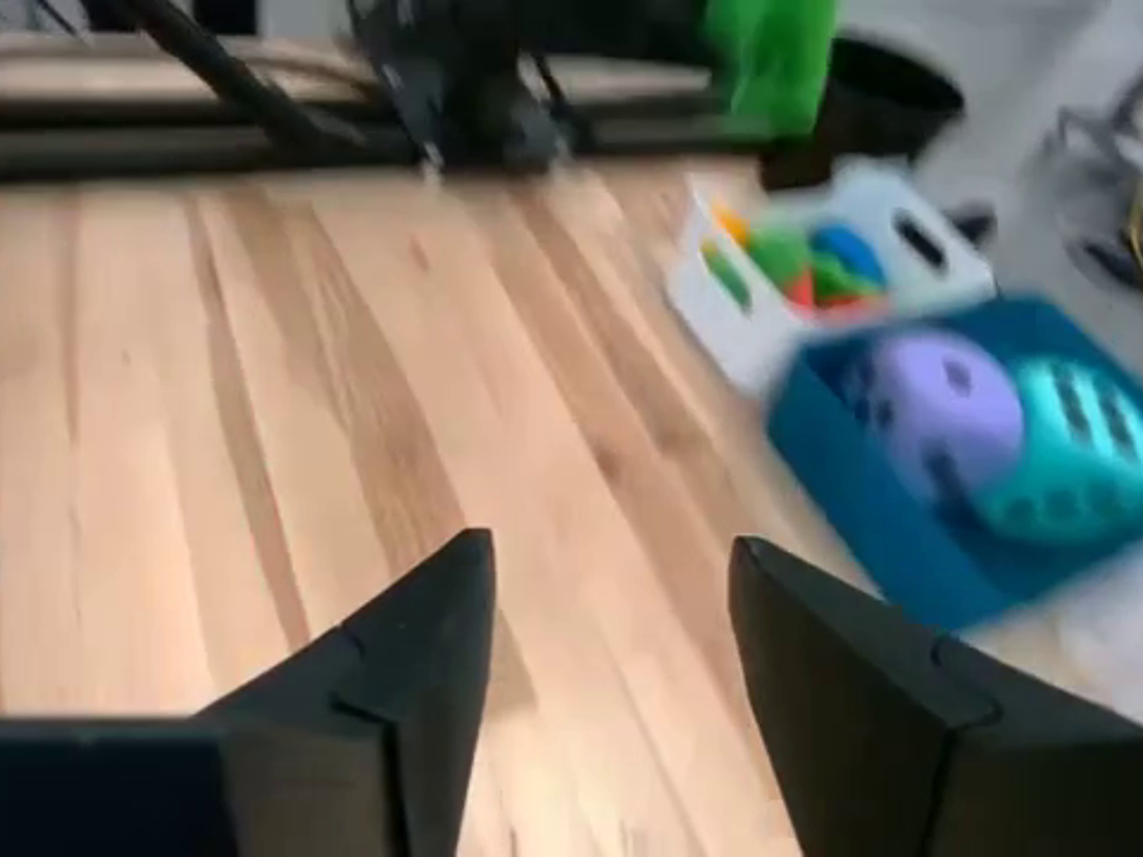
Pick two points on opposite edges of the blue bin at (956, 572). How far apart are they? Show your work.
True size ≈ 18.5 cm
Opposite edges: (943, 315), (1062, 583)
Apparent size = √((1062 - 943)² + (583 - 315)²) = 293 px
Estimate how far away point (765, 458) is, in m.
0.491
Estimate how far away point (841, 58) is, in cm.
68.0
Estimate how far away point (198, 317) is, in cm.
45.3
